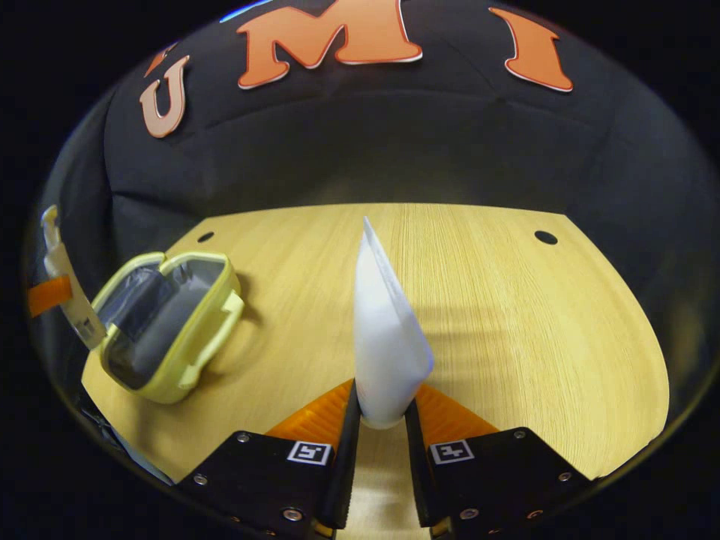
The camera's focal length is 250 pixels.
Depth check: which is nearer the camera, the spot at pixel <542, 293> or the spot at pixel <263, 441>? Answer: spot at pixel <263, 441>
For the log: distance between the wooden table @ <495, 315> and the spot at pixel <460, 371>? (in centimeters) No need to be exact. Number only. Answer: 10
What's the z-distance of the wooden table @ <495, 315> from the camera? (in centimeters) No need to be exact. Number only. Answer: 28
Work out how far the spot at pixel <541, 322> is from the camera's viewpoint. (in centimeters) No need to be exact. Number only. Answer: 25
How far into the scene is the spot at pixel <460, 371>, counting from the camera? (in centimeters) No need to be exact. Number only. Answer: 23
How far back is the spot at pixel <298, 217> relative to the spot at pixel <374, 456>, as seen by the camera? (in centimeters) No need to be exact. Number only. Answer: 41
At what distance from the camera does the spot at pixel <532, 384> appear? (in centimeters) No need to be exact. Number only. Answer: 19
